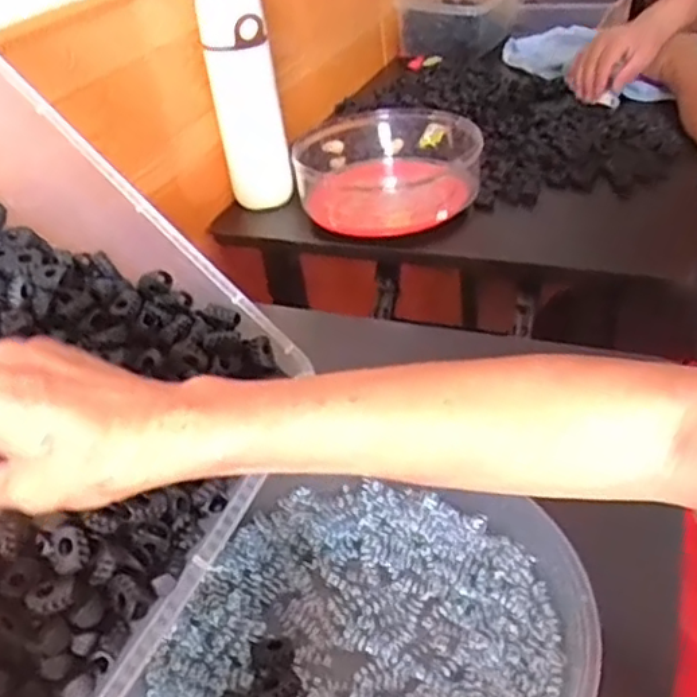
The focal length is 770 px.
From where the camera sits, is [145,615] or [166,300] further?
[166,300]

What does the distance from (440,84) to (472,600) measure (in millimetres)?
812

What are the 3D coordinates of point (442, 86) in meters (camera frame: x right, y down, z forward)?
(0.129, -0.360, 1.042)

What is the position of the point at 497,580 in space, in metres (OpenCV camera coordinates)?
(0.082, 0.127, 0.423)

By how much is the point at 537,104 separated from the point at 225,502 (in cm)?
82.2

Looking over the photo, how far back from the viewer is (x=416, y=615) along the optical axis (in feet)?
1.361

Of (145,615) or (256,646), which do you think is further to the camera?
(256,646)

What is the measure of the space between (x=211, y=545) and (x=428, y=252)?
0.443 m

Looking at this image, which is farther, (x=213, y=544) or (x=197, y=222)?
(x=197, y=222)

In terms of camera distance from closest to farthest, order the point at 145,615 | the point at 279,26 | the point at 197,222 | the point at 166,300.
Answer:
1. the point at 145,615
2. the point at 166,300
3. the point at 197,222
4. the point at 279,26

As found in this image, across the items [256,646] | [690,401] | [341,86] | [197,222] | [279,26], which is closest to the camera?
[690,401]

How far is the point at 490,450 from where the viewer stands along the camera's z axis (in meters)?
0.329

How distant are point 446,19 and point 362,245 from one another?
65.3cm

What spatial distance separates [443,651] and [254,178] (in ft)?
1.997

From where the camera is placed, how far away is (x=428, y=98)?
3.335 feet

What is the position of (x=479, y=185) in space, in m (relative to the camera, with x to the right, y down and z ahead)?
(0.145, -0.181, 0.840)

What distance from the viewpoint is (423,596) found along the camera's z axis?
425 mm

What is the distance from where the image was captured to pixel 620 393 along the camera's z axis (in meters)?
0.323

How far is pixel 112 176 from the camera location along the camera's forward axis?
447 millimetres

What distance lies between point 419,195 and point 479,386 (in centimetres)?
50.6

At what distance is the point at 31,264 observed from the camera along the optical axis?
458 mm

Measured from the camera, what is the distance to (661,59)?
1.019 m

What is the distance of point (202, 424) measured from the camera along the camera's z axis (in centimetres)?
32.2
